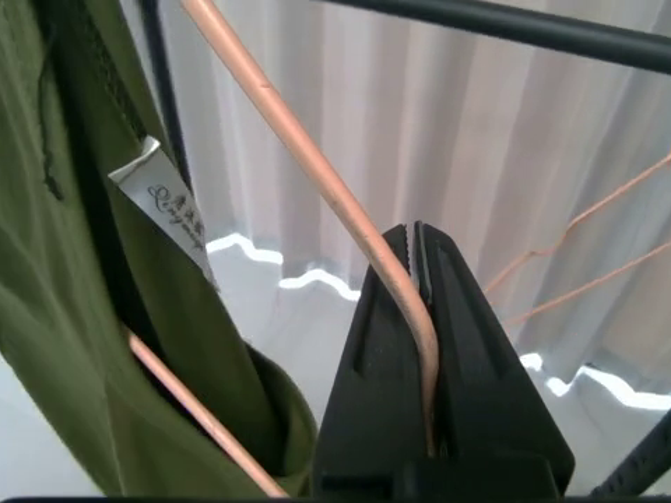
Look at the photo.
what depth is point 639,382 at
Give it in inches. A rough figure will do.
Approximately 50 in
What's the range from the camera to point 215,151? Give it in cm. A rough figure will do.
Approximately 160 cm
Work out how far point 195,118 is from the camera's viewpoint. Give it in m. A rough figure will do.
Approximately 1.52 m
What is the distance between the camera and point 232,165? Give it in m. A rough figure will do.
Approximately 1.61 m
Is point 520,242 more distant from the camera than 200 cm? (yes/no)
No
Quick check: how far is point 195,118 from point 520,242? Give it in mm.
Approximately 1107 mm
